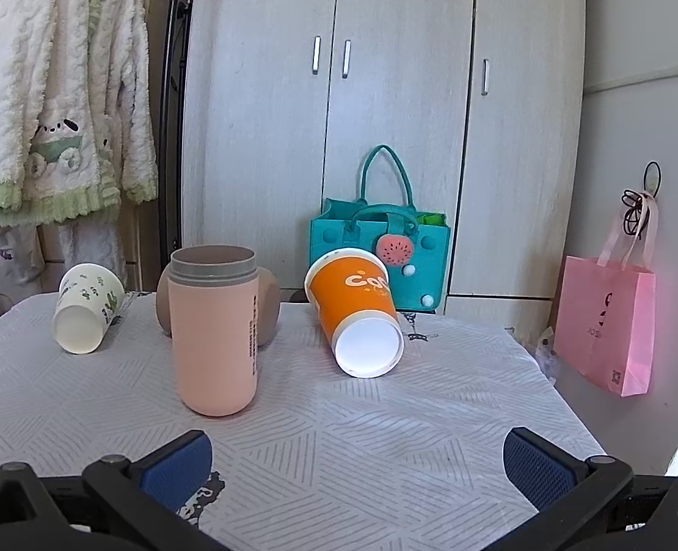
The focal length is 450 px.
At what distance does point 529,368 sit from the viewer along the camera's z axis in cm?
41.8

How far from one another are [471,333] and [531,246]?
800 mm

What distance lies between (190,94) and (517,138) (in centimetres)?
82.1

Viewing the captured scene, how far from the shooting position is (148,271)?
1271mm

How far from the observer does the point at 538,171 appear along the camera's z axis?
3.677 feet

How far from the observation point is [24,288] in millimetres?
1193

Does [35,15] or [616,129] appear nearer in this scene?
[35,15]

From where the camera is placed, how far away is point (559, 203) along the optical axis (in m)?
1.151

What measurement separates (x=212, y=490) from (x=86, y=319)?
0.727 ft

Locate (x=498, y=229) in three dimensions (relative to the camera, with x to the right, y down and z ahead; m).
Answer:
(0.420, -0.129, 1.155)

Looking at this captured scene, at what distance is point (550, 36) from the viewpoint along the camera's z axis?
101.6 cm

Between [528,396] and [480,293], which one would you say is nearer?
[528,396]

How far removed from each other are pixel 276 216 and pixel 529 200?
2.178ft

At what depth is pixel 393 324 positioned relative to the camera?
1.203 ft

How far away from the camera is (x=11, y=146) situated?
0.589 meters

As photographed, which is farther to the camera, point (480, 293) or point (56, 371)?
point (480, 293)

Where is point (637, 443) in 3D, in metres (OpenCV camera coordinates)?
(0.630, 0.334, 0.759)

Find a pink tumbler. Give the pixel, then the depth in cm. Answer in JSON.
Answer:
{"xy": [214, 333], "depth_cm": 27.8}

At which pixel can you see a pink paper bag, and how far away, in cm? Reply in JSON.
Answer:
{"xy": [605, 321], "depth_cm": 86.0}

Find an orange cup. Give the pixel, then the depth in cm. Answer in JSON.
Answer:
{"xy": [357, 311], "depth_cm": 37.2}
